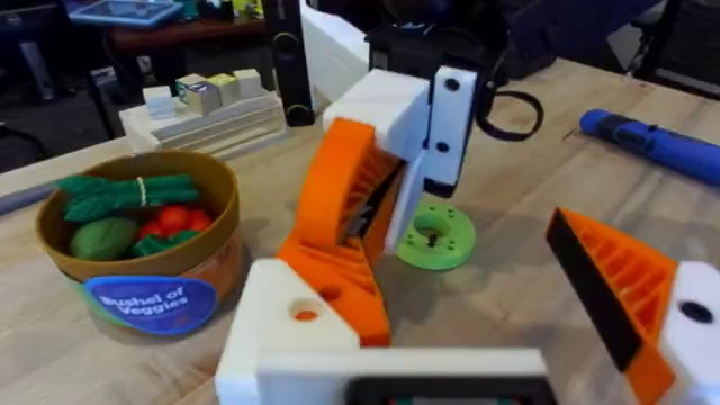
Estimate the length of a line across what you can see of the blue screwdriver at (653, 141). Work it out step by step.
Real span ≈ 4.2 cm
Edges: (647, 158), (659, 127)
Span in the image = √((659 - 647)² + (158 - 127)²) = 33 px
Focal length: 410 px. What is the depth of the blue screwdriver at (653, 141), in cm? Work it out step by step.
Distance from the camera = focal length · real span / span in the image = 410 · 4.2 / 33 = 52.2 cm
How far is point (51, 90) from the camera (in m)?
2.624
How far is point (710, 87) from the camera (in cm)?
141.7
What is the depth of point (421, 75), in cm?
20.5
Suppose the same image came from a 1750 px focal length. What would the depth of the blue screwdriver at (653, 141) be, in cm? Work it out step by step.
Distance from the camera = focal length · real span / span in the image = 1750 · 4.2 / 33 = 222.7 cm
